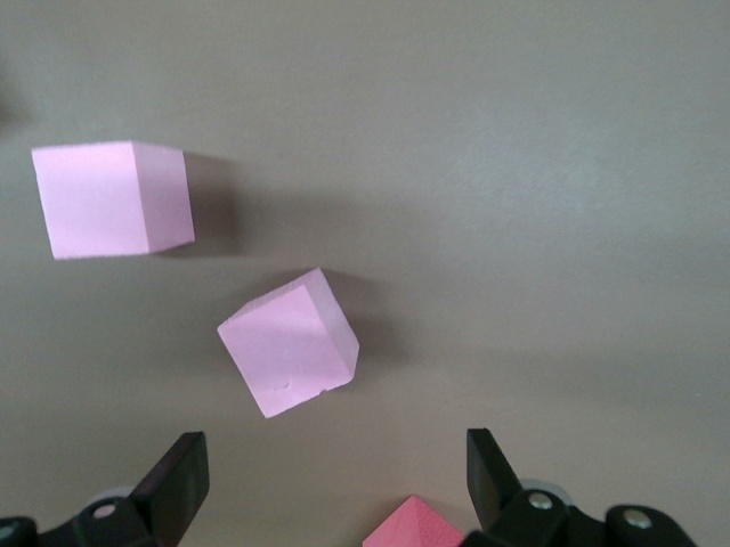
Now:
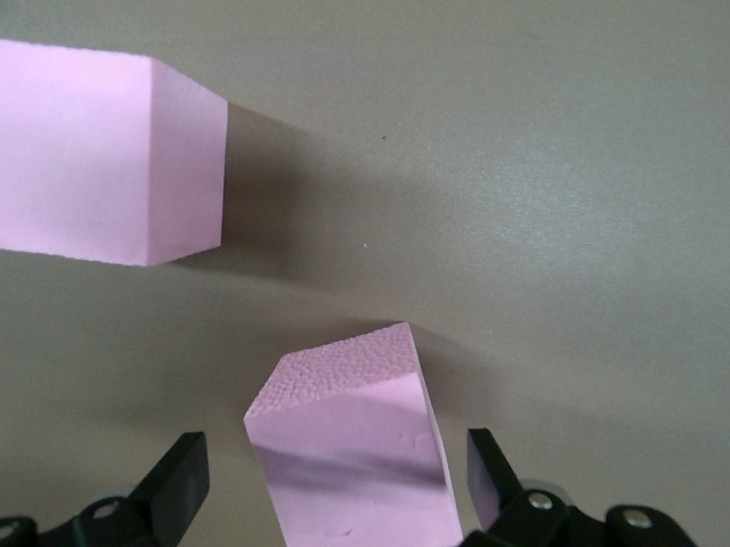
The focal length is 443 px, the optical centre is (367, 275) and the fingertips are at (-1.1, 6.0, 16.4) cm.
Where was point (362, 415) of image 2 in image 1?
[280, 313]
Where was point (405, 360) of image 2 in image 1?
[304, 281]
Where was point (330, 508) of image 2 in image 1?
[275, 373]
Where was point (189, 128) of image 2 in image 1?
[160, 172]
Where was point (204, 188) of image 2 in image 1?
[177, 206]
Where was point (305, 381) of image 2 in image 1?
[252, 306]
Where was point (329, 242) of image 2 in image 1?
[261, 226]
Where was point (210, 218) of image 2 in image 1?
[184, 223]
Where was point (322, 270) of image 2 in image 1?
[260, 244]
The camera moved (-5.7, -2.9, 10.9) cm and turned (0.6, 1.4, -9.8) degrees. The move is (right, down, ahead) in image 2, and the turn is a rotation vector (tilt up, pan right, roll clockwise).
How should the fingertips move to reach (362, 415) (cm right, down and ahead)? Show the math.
In image 1: (280, 313)
Lens distortion: small
With the camera's turn undone = (280, 313) rotated by (-0.6, -1.4, 9.8) degrees = (263, 301)
Disparity in y = 301 - 415 = -114 px
Pixels from centre = 301 - 275 = 26 px
Depth = (focal length * move down - pixels from centre * move ahead) / disparity = (443 * (-2.9) - 26 * 10.9) / (-114) = (-1284.7 - 283.4) / (-114) = -1568.1 / (-114) = 13.8 cm
Right of the camera = (x - centre x) * depth / focal length = (362 - 367) * 13.8 / 443 = -0.2 cm
Down from the camera = (y - centre y) * depth / focal length = (415 - 275) * 13.8 / 443 = 4.4 cm
Offset = (right, down, depth) - fingertips = (-0.2, 4.4, 13.8) - (-1.1, 6.0, 16.4) = (0.9, -1.6, -2.6) cm
Is that point where the fingertips would close? no
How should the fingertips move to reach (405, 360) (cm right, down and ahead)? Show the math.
In image 1: (304, 281)
Lens distortion: small
With the camera's turn undone = (304, 281) rotated by (-0.6, -1.4, 9.8) degrees = (292, 274)
Disparity in x = 292 - 405 = -113 px
Pixels from centre = 292 - 367 = -75 px
Depth = (focal length * move right - pixels from centre * move ahead) / disparity = (443 * (-5.7) - (-75) * 10.9) / (-113) = (-2525.1 - (-817.5)) / (-113) = -1707.6 / (-113) = 15.1 cm
Right of the camera = (x - centre x) * depth / focal length = (405 - 367) * 15.1 / 443 = 1.3 cm
Down from the camera = (y - centre y) * depth / focal length = (360 - 275) * 15.1 / 443 = 2.9 cm
Offset = (right, down, depth) - fingertips = (1.3, 2.9, 15.1) - (-1.1, 6.0, 16.4) = (2.4, -3.1, -1.3) cm
Is that point where the fingertips would close? no
